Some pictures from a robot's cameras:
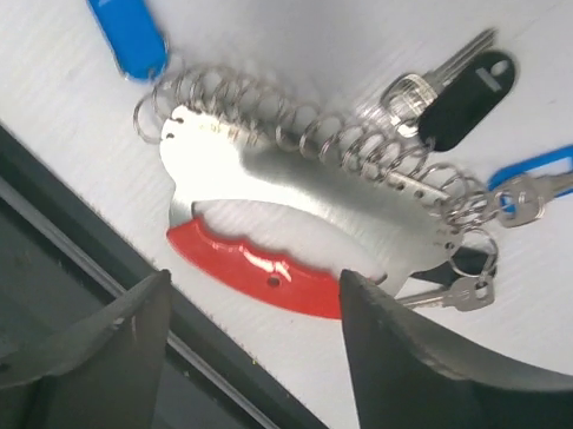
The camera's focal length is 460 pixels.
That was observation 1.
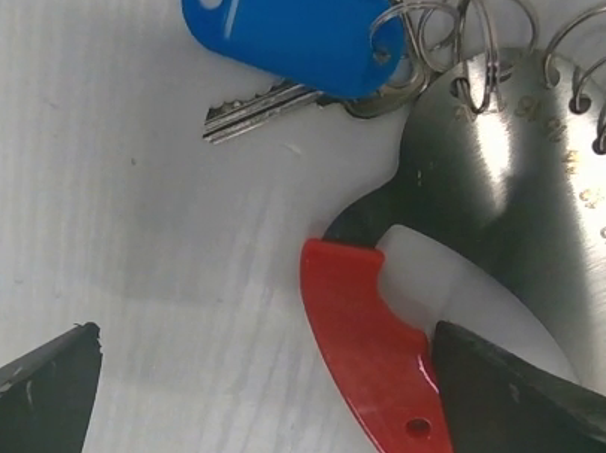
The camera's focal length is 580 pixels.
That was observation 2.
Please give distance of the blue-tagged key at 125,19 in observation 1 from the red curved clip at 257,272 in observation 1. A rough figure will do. Going straight from the blue-tagged key at 125,19 in observation 1 to the red curved clip at 257,272 in observation 1 covers 0.13 meters.
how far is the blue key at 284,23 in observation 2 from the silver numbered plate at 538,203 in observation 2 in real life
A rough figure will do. The silver numbered plate at 538,203 in observation 2 and the blue key at 284,23 in observation 2 sit about 0.07 meters from each other.
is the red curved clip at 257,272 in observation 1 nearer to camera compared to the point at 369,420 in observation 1 Nope.
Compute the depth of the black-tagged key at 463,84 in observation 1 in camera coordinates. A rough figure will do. In camera coordinates, the black-tagged key at 463,84 in observation 1 has a depth of 0.20 meters.
